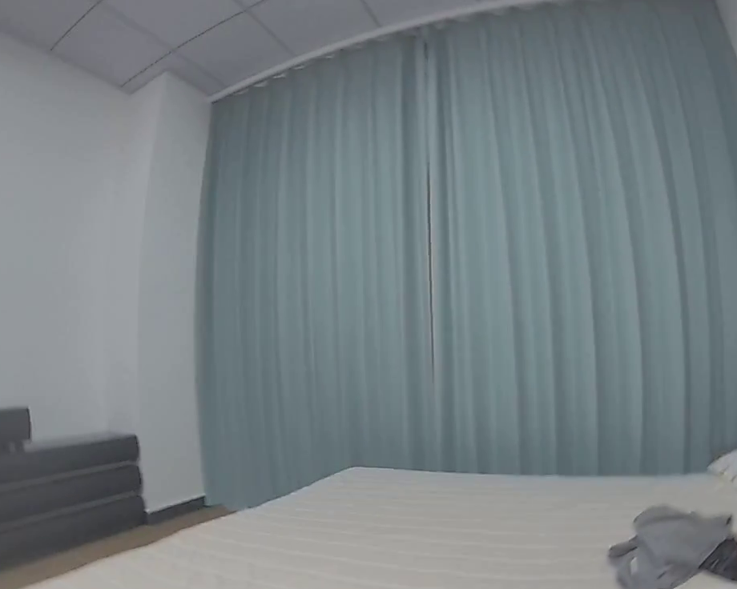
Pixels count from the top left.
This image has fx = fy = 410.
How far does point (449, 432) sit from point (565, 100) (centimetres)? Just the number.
179

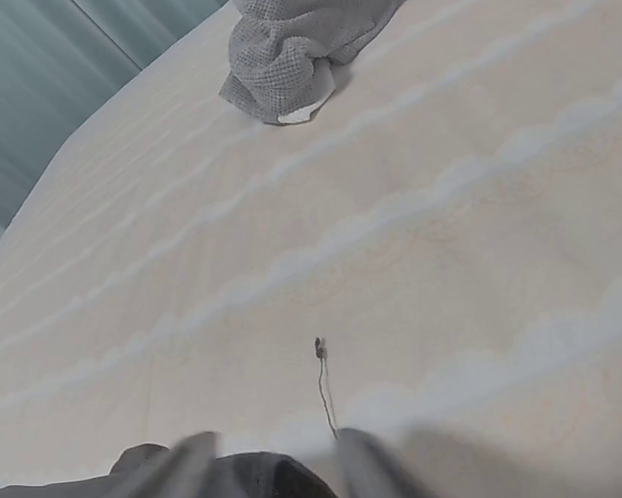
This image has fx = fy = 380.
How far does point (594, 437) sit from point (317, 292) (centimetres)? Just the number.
11

